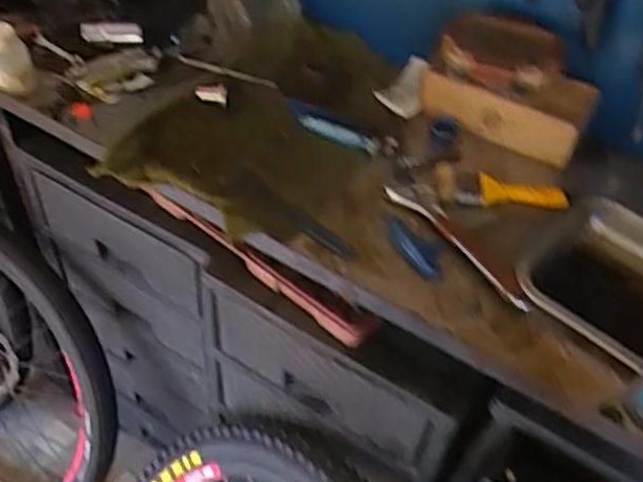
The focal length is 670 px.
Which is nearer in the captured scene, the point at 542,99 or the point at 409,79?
the point at 542,99

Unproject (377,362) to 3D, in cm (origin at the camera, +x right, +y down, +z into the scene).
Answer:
(6.8, 14.6, 81.5)

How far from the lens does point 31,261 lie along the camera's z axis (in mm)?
1098

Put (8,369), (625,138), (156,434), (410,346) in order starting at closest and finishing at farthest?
(410,346) → (625,138) → (8,369) → (156,434)

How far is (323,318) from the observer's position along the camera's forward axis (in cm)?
79.9

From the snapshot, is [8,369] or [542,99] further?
[8,369]

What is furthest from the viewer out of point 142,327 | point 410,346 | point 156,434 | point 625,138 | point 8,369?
point 156,434

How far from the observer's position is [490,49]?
2.798ft

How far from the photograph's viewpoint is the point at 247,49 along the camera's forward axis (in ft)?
3.36

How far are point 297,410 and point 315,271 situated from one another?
291 mm

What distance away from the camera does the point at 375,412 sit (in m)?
0.82

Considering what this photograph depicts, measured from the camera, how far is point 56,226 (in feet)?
3.58

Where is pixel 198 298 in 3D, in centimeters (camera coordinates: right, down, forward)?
(-17.2, 8.0, 95.6)

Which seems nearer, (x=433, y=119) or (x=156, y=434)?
(x=433, y=119)

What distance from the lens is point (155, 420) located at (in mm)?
1392

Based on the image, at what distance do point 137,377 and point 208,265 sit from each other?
1.728ft

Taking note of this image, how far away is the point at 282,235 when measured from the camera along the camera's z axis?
755 millimetres

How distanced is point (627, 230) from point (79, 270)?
856 millimetres

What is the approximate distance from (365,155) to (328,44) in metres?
0.29

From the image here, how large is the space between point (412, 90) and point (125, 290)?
1.791ft

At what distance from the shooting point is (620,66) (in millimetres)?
821

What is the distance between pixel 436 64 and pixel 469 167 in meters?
0.15

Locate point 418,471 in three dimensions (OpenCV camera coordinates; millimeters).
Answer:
(122, 288, 850)
